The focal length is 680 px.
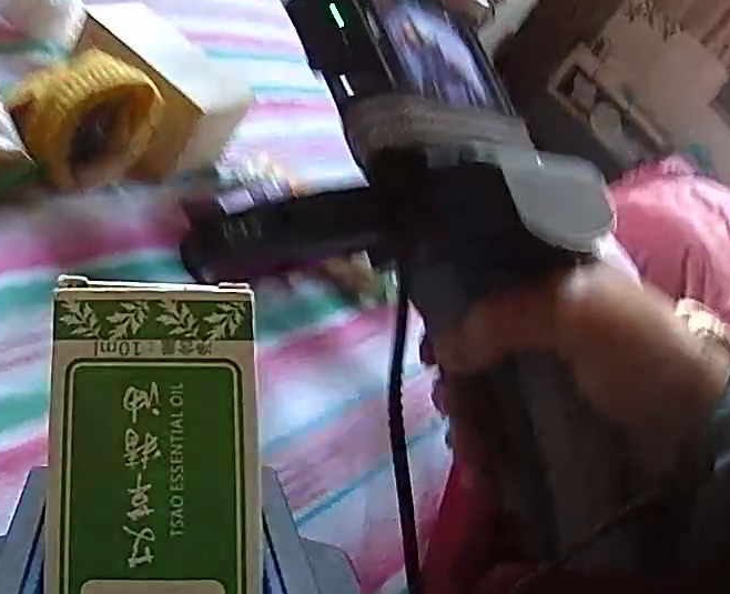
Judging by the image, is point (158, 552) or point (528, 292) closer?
point (158, 552)

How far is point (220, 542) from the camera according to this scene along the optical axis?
3.34 inches

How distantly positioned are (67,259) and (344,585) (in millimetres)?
224

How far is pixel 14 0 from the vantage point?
342 mm

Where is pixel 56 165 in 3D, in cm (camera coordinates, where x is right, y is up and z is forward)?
(-13.3, 5.9, 27.3)

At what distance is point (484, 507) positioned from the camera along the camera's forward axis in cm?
29.4

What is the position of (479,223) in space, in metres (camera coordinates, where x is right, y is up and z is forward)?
(0.039, 0.024, 0.228)

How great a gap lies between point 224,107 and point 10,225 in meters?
0.13

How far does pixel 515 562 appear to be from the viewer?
0.872 feet

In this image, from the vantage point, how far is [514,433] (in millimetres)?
237

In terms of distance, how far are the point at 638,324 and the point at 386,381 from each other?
163mm

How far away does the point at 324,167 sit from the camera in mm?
460

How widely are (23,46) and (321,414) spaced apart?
0.28 m

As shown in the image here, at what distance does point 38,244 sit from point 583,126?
9.282 feet

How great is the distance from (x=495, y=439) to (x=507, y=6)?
7.821ft

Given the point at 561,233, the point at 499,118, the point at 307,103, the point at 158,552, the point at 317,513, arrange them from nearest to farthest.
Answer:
the point at 158,552 < the point at 561,233 < the point at 317,513 < the point at 499,118 < the point at 307,103

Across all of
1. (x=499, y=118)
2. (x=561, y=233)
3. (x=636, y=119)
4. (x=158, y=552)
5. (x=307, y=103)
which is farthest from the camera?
(x=636, y=119)

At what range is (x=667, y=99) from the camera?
2699 millimetres

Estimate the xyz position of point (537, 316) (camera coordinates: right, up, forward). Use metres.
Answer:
(0.057, -0.006, 0.217)

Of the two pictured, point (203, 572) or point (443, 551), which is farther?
point (443, 551)

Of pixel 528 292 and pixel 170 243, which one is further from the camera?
pixel 170 243

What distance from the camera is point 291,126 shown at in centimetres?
47.3

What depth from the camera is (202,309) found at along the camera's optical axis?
3.69 inches
